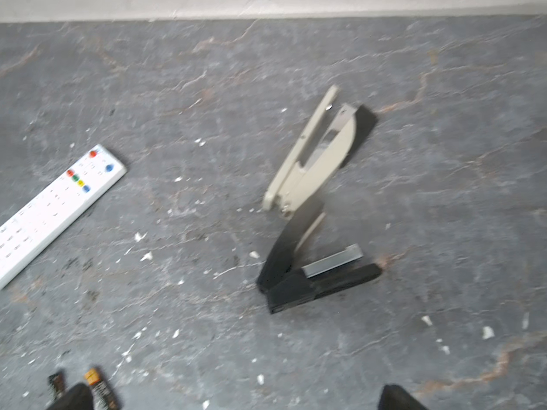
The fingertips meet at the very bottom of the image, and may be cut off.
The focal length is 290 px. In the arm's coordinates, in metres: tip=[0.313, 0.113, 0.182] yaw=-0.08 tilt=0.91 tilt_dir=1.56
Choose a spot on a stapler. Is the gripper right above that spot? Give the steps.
Stapler: pixel (313, 162)
Spot straight below the gripper: (256, 385)
Error right in the image ≈ 0.066 m
Error up in the image ≈ 0.187 m
Image right, in the arm's axes = (cos(yaw), sin(yaw)) = (cos(-0.08), sin(-0.08)) = (0.997, -0.080)
Image up, in the arm's axes = (-sin(yaw), cos(yaw)) = (0.080, 0.997)
Move = error right * image right + error up * image up = 0.066 * (0.997, -0.080) + 0.187 * (0.080, 0.997) = (0.081, 0.181) m
New position = tip + move = (0.313, 0.113) + (0.081, 0.181) = (0.394, 0.294) m
Length of the move = sqrt(0.081^2 + 0.181^2) = 0.198 m
Lined up (within 0.02 m)? 0.198 >= 0.02, so no
